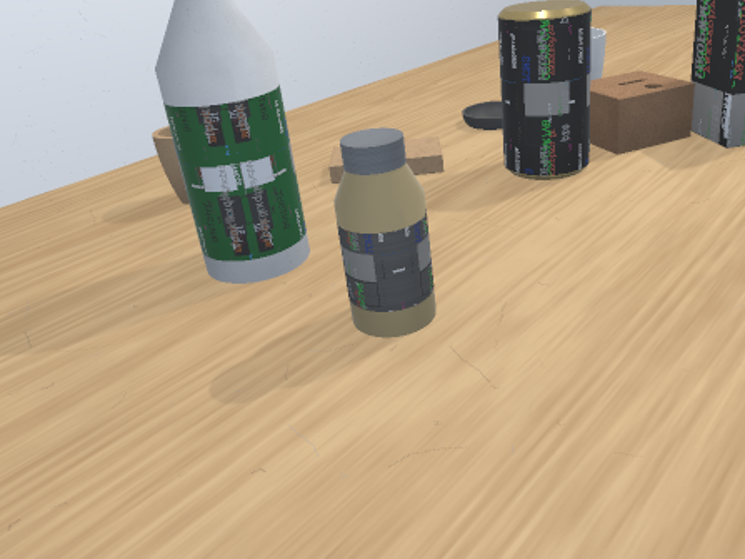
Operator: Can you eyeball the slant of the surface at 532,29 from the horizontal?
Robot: 90 degrees
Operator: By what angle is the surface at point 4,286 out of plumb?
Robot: 90 degrees
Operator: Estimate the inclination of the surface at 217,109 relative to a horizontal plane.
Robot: 89 degrees
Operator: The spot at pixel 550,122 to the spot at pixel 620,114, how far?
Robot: 8 cm
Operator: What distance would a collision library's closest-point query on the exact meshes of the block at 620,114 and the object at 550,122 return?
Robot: 3 cm
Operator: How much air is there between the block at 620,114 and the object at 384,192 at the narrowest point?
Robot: 25 cm
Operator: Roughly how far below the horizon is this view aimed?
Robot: 28 degrees
